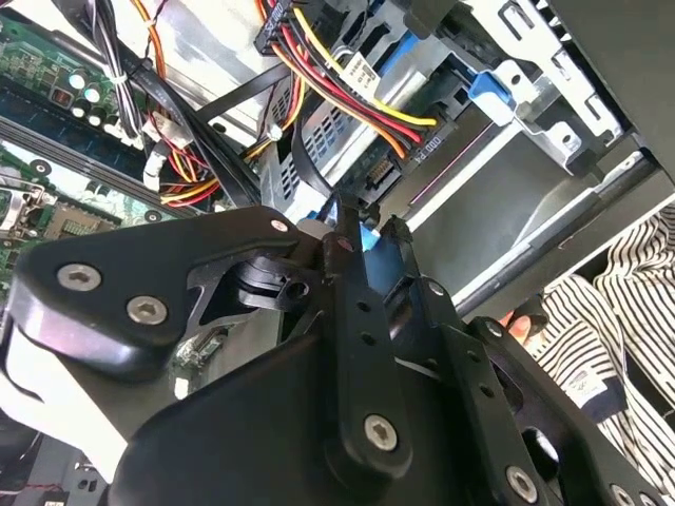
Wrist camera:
camera to the surface at column 253, row 269 distance pls
(Unit: cm)
10.3 centimeters
Depth of the surface at column 583, row 365 from the viewer? (Unit: cm)
68.2 centimeters
For the surface at column 526, row 290 and the surface at column 229, row 39, whose distance to the camera is larger?
the surface at column 229, row 39
Does the surface at column 545, row 53 appear deeper in the image than the surface at column 204, row 220? True or false?
true
In this picture, how far from the camera is the surface at column 282, row 106? (Unit: cm)
22.5 centimeters
how far is the surface at column 253, row 269 from the surface at column 229, row 39 in real life
(Unit: cm)
20.7 centimeters
